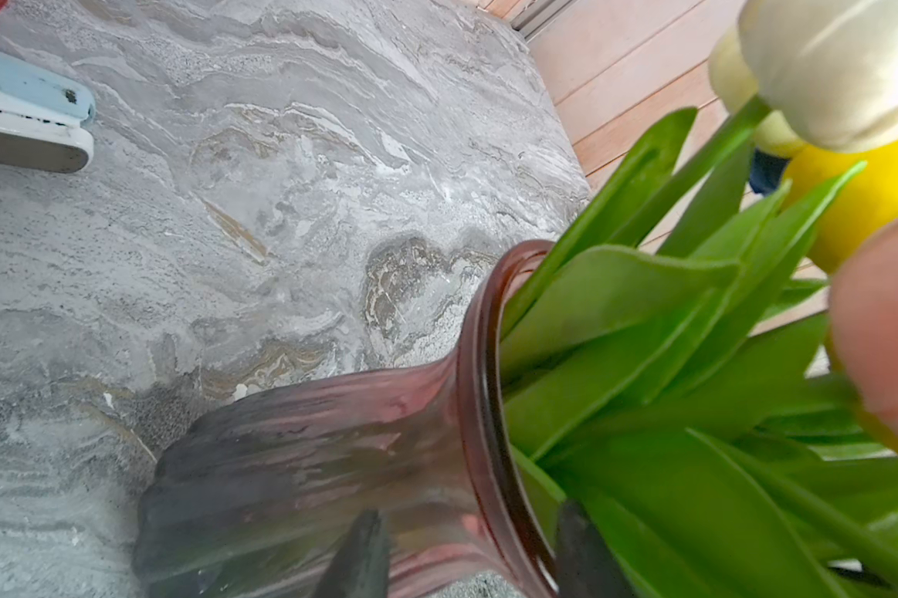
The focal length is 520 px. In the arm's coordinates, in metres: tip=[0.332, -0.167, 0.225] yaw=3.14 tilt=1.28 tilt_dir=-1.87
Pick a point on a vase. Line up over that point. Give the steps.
Vase: pixel (308, 480)
Where the gripper would land: (474, 525)
Offset right in the image ≈ 0.016 m (as if seen from straight overhead; perspective puts the point's pixel left of the landing spot)
Offset up in the image ≈ 0.030 m
Image right, in the arm's axes = (cos(yaw), sin(yaw)) = (cos(3.14), sin(3.14)) = (-1.000, 0.002)
Image up, in the arm's axes = (-sin(yaw), cos(yaw)) = (-0.002, -1.000)
Move = offset right × image right + offset up × image up = 0.016 × (-1.000, 0.002) + 0.030 × (-0.002, -1.000) = (-0.016, -0.030) m
Goal = tip + move = (0.332, -0.167) + (-0.016, -0.030) = (0.316, -0.197) m
Length of the move = √((-0.016)² + (-0.030)²) = 0.034 m
Lined up before moving (within 0.02 m)? 0.034 ≥ 0.02, so no
